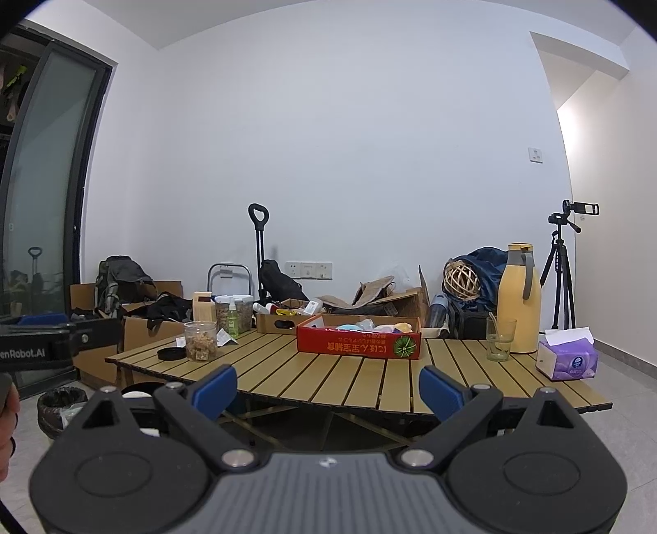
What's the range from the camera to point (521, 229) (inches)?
About 53.3in

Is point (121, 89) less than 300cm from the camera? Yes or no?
Yes

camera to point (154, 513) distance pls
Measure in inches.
About 1.4in

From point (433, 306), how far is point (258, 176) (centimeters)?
About 119.9cm

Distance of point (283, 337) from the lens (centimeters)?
About 99.5cm

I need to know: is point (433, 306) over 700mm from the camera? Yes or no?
Yes

